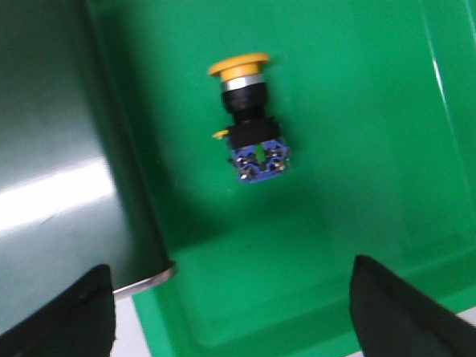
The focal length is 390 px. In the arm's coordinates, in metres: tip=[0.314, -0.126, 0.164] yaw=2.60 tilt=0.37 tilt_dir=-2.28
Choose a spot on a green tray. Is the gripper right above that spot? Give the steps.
Green tray: at (360, 120)
Where the gripper would land: (223, 232)
Gap right in the picture ≈ 0.096 m
Gap up in the picture ≈ 0.073 m
Picture right, in the arm's axes = (cos(yaw), sin(yaw)) = (cos(2.60), sin(2.60)) = (-0.857, 0.516)
Picture up, in the arm's axes = (-sin(yaw), cos(yaw)) = (-0.516, -0.857)
Move = gap right × picture right + gap up × picture up = 0.096 × (-0.857, 0.516) + 0.073 × (-0.516, -0.857) = (-0.120, -0.013) m
Goal = tip + move = (0.314, -0.126) + (-0.120, -0.013) = (0.194, -0.139) m
Length of the move = √((-0.120)² + (-0.013)²) = 0.121 m
Lined up (within 0.02 m)? 0.121 ≥ 0.02, so no
